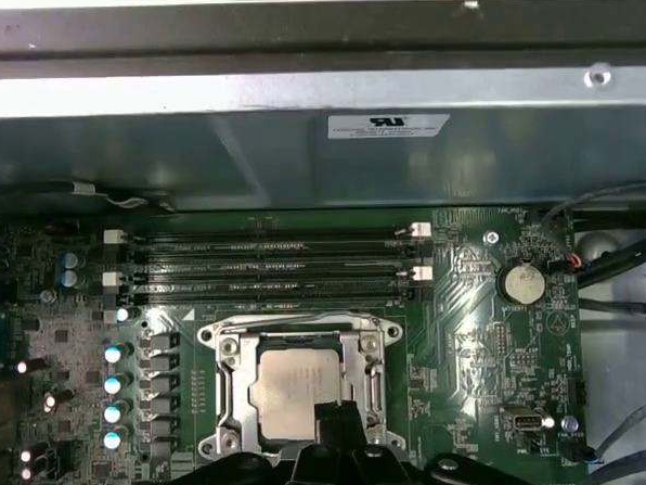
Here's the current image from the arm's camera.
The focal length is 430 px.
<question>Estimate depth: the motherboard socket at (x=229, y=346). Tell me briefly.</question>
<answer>21.0 centimeters or so.</answer>
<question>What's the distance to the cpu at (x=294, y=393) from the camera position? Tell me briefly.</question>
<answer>That's 20.5 centimeters.</answer>
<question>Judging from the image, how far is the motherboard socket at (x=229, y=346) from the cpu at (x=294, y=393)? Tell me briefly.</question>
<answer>~3.9 centimeters</answer>
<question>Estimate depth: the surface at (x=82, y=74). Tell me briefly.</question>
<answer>Estimated at 7.2 centimeters.</answer>
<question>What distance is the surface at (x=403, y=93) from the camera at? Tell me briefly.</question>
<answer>It's 7.3 centimeters away.</answer>
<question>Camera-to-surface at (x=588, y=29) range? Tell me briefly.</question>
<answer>Looks like 7.4 centimeters.</answer>
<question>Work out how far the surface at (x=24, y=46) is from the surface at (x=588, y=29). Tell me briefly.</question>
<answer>Roughly 9.5 centimeters in a straight line.</answer>
